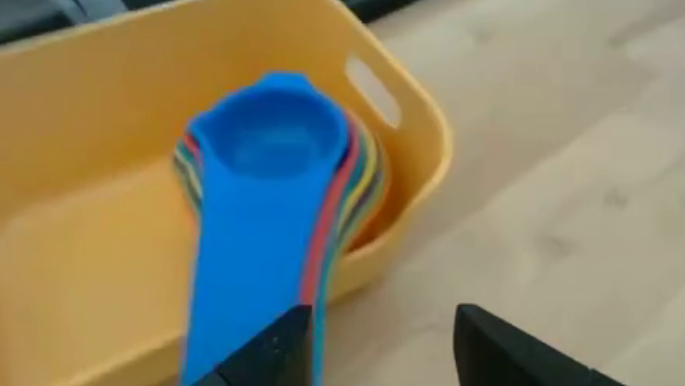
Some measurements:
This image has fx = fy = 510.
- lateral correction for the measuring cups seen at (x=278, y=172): 1.3 inches to the left
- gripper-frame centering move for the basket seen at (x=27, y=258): 6.4 inches to the left; 1.3 inches down
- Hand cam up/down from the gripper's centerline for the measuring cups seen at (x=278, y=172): Up
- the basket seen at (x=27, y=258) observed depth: 9.5 inches
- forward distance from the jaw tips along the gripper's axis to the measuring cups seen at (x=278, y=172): 3.5 inches
